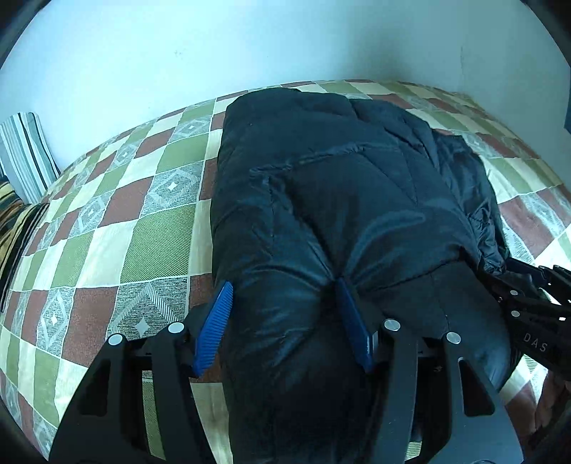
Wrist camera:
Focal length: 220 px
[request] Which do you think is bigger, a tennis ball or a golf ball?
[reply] A tennis ball is bigger than a golf ball.
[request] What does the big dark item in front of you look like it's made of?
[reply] It looks like a thin, shiny, wrinkly material, such as nylon or plastic.
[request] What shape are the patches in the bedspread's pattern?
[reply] The patches are four-sided, like squares.
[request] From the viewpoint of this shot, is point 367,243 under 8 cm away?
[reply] no
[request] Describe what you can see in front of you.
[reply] A crumpled, shiny black item lies on a bed covered with a green, brown and white patchwork bedspread, with my black, blue-tipped gripper fingers reaching over it.
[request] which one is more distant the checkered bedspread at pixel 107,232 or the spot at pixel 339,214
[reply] The checkered bedspread, by depth.
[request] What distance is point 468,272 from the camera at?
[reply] Roughly 9.9 cm from the viewpoint.
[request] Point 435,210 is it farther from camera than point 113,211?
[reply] no
